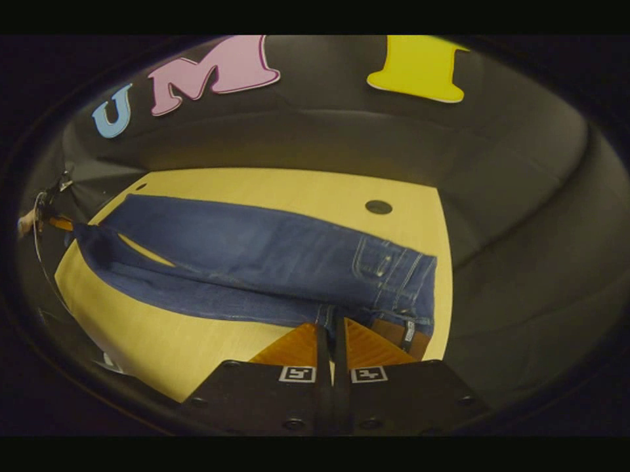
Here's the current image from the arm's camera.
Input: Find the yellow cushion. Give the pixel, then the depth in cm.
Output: No yellow cushion in view, so I can't say.
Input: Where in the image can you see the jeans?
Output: (249, 256)
